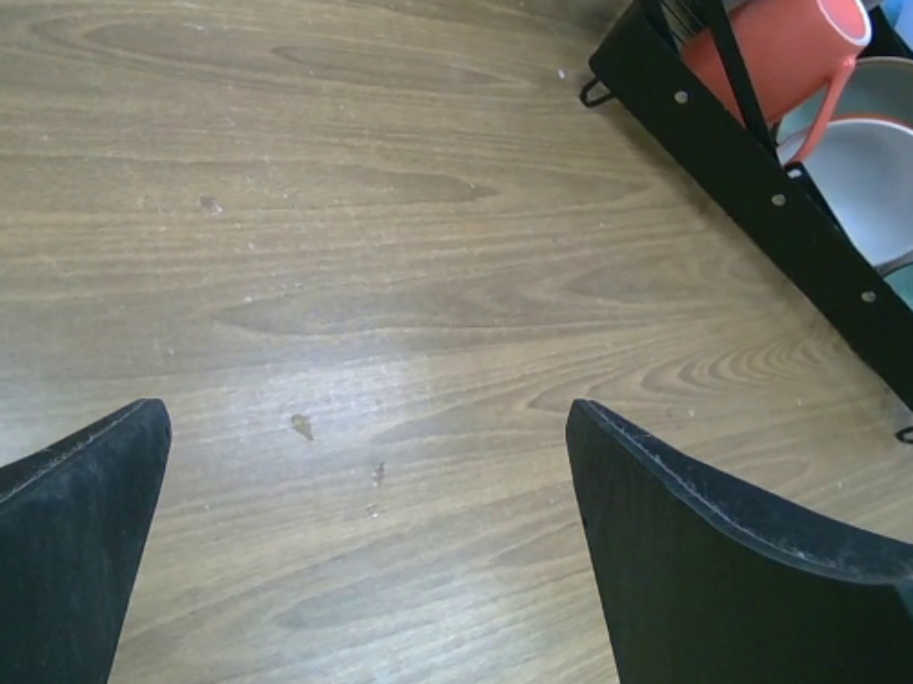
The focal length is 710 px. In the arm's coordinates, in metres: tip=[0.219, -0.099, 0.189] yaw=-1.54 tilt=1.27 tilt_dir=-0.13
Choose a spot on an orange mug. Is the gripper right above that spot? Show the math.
Orange mug: at (801, 35)
Going straight down, the gripper lands at: (190, 505)
Offset right in the picture ≈ 0.312 m
Offset up in the picture ≈ 0.280 m
Picture right, in the arm's axes = (cos(yaw), sin(yaw)) = (cos(-1.54), sin(-1.54)) = (0.031, -1.000)
Picture up, in the arm's axes = (-sin(yaw), cos(yaw)) = (1.000, 0.031)
Move = offset right × picture right + offset up × picture up = 0.312 × (0.031, -1.000) + 0.280 × (1.000, 0.031) = (0.290, -0.303) m
Target = tip + move = (0.219, -0.099) + (0.290, -0.303) = (0.509, -0.402) m
Distance to move = √(0.290² + (-0.303)²) = 0.419 m
Lined up (within 0.02 m)? 0.419 ≥ 0.02, so no
